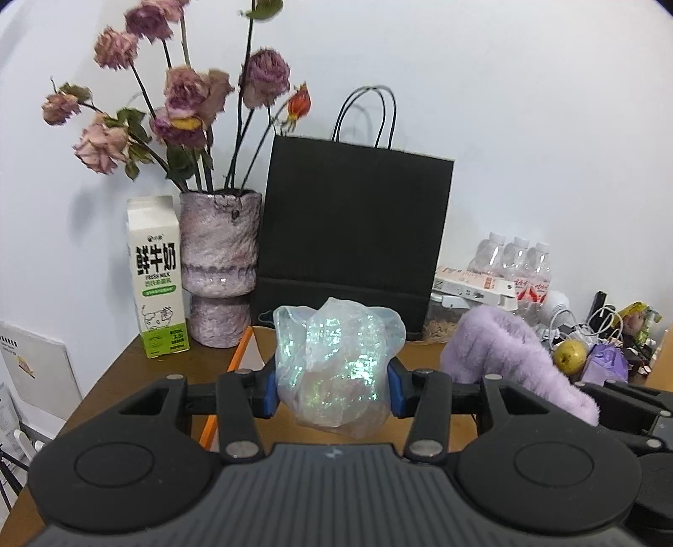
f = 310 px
| the spot at pixel (475, 112) to the spot at pixel (160, 297) depth separation | 7.7 cm. |
| the spot at pixel (103, 249) to the spot at pixel (181, 123) depth separation | 23.8 cm. |
| the spot at pixel (160, 341) to the spot at pixel (272, 91) depth separation | 11.2 cm. |
| distance camera to the spot at pixel (382, 16) | 40.2 cm. |
